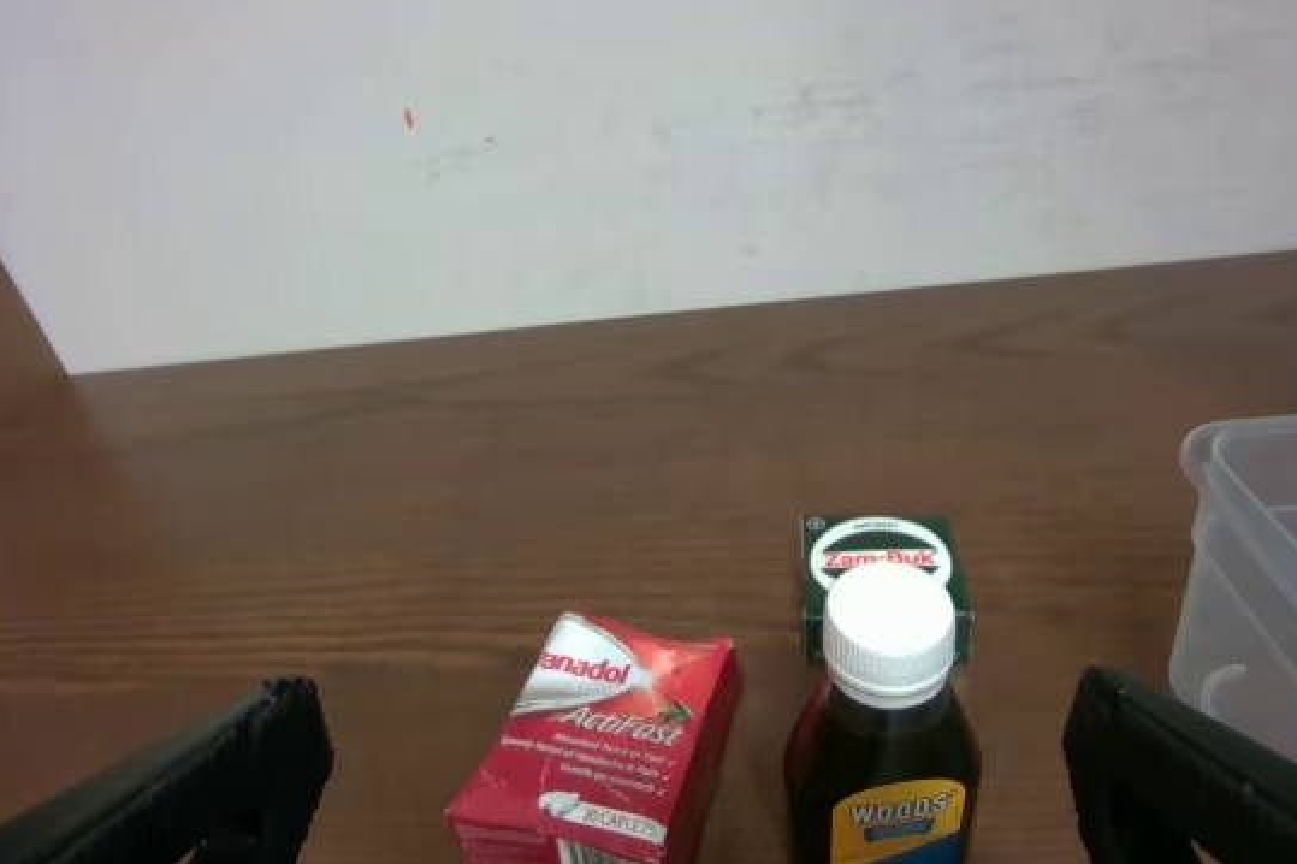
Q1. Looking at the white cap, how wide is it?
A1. 29 mm.

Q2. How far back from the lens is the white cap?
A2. 177 mm.

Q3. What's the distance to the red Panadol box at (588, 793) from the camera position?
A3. 235 mm.

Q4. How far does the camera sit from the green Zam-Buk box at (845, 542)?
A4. 328 mm.

